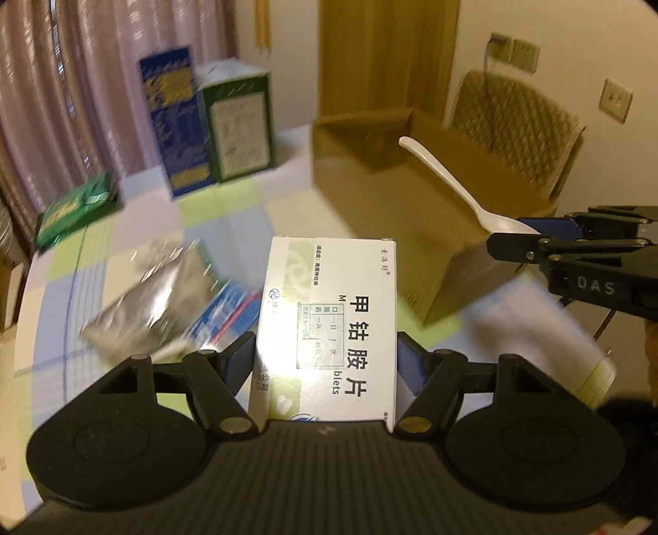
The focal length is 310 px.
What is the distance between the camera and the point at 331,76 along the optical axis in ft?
2.275

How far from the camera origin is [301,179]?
567mm

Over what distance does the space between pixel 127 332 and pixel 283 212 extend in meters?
0.311

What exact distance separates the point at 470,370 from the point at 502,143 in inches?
35.30

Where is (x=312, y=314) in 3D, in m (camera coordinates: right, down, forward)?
(-0.008, 0.024, 0.134)

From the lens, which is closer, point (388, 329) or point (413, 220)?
point (388, 329)

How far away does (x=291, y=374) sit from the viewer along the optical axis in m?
0.122

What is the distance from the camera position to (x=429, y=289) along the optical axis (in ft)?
0.996

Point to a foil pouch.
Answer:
[144,292]

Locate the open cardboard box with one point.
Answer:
(395,194)

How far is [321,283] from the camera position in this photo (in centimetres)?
14.0

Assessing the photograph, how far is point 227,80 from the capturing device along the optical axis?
43.5cm

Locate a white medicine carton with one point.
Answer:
(329,325)

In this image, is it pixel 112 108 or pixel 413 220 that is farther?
pixel 112 108

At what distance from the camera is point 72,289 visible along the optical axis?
36.8 centimetres

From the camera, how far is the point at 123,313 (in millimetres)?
281

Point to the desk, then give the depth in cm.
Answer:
(136,231), 46.6 cm

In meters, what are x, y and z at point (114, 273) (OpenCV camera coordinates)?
(-0.344, 0.021, 0.397)

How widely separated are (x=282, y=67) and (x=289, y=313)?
96.8cm

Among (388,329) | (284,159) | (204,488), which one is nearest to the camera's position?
(204,488)

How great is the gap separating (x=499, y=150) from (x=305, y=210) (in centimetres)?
66.0
